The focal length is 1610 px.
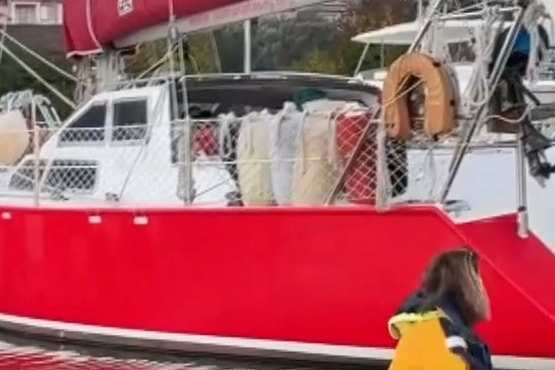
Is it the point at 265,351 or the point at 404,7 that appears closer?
the point at 265,351

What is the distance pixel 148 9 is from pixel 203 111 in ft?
3.86

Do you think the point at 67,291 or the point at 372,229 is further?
the point at 67,291

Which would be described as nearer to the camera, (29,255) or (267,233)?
(267,233)

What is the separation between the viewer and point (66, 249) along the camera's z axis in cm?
1448

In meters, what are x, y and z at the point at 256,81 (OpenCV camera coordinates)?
(-0.20, -0.96, 15.03)

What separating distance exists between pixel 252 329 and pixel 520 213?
2.68 metres

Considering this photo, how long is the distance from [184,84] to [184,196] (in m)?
1.00

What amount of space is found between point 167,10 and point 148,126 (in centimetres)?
131

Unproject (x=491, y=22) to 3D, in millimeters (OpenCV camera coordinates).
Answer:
(1518, -1153, 11432)

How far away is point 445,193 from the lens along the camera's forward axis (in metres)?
11.9

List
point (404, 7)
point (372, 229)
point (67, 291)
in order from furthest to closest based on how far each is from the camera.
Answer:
point (404, 7) → point (67, 291) → point (372, 229)

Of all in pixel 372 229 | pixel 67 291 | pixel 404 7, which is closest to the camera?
pixel 372 229

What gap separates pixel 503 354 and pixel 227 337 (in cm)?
262

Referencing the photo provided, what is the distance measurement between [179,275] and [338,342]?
1641 mm

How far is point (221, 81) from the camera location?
14.9 m

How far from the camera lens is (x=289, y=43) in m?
57.8

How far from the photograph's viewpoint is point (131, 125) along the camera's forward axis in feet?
47.4

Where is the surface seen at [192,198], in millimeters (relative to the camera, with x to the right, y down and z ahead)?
(-704, 109, 13484)

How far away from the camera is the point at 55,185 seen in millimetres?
15001

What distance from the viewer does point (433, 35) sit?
12889mm

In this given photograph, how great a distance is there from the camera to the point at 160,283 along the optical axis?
1371 centimetres

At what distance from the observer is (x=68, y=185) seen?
588 inches
